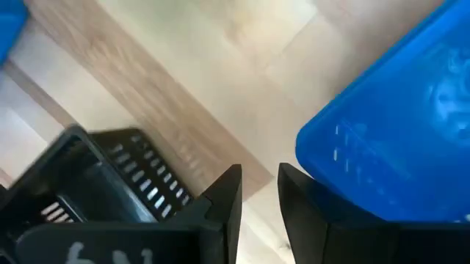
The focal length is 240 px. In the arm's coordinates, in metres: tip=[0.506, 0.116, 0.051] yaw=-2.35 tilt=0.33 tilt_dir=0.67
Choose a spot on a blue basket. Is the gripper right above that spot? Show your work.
Blue basket: at (400, 139)
Going straight down, the gripper lands at: (277, 139)
Offset right in the picture ≈ 0.067 m
Offset up in the picture ≈ 0.007 m
Picture right, in the arm's axes = (cos(yaw), sin(yaw)) = (cos(-2.35), sin(-2.35)) = (-0.703, -0.711)
Picture up, in the arm's axes = (-sin(yaw), cos(yaw)) = (0.711, -0.703)
Move = offset right × picture right + offset up × picture up = 0.067 × (-0.703, -0.711) + 0.007 × (0.711, -0.703) = (-0.042, -0.053) m
Target = tip + move = (0.506, 0.116) + (-0.042, -0.053) = (0.464, 0.063) m
Length of the move = √((-0.042)² + (-0.053)²) = 0.068 m
Lined up (within 0.02 m)? 0.068 ≥ 0.02, so no
